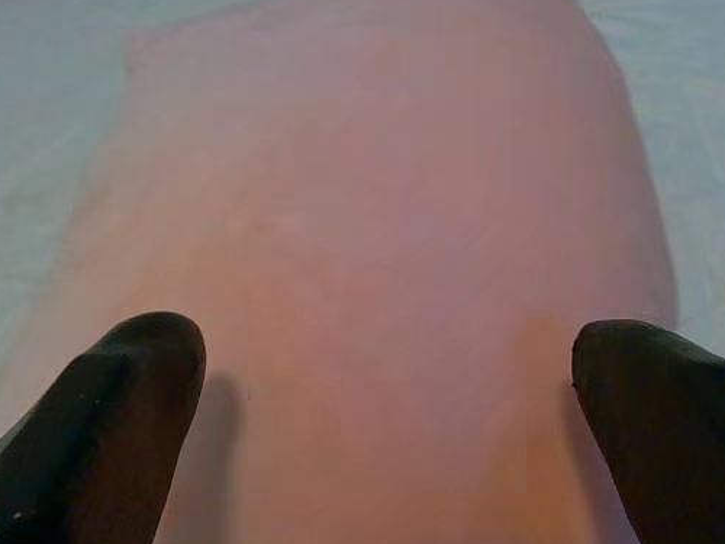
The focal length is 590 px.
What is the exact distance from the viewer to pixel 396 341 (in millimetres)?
128

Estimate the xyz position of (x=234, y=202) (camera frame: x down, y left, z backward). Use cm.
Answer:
(-2.0, 3.7, -17.1)

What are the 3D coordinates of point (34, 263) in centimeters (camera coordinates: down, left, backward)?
(-0.6, 23.3, -41.2)

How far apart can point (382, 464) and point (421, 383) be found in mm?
19

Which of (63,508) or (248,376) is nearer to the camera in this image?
(63,508)

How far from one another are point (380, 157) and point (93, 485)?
0.13m

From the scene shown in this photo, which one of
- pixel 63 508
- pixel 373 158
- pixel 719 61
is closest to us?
pixel 63 508

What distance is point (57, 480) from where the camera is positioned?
0.06 meters

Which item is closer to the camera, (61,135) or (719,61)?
(719,61)

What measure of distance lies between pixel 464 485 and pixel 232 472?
43mm

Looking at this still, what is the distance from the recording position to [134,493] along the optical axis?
0.07 m

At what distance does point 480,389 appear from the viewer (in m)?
0.12

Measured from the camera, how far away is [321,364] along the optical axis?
4.73 inches

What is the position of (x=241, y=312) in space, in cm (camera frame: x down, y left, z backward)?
(1.0, 2.8, -13.6)

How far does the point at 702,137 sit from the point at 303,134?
0.28m

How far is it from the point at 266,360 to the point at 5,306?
346mm

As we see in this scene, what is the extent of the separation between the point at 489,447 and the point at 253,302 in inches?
2.41

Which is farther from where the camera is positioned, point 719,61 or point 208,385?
point 719,61

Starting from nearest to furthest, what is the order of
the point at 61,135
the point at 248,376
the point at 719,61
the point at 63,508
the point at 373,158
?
the point at 63,508 → the point at 248,376 → the point at 373,158 → the point at 719,61 → the point at 61,135

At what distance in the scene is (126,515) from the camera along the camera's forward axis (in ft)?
0.23

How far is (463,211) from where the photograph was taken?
0.15m

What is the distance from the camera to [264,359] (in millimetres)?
121

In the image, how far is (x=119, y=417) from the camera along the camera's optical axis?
69 millimetres
